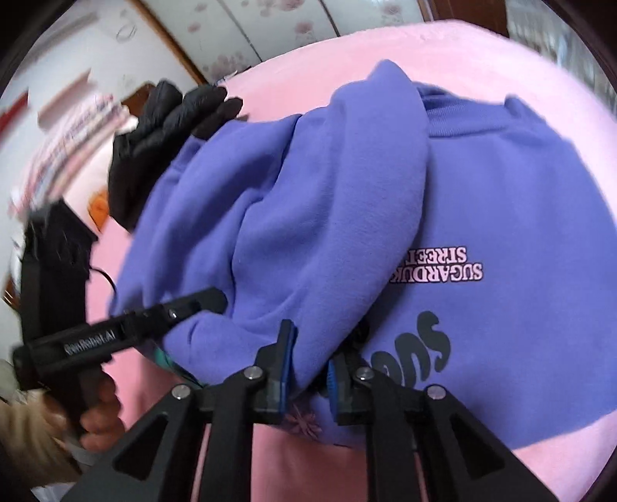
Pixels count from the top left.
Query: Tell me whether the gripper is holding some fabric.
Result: Yes, it is.
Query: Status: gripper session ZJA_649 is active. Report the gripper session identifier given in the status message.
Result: The gripper session identifier is ZJA_649.
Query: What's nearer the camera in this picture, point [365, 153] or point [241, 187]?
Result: point [365, 153]
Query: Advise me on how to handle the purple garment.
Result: Grip a fold firmly and lift slowly.
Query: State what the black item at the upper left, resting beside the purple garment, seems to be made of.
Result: It seems to be made of a soft, padded fabric.
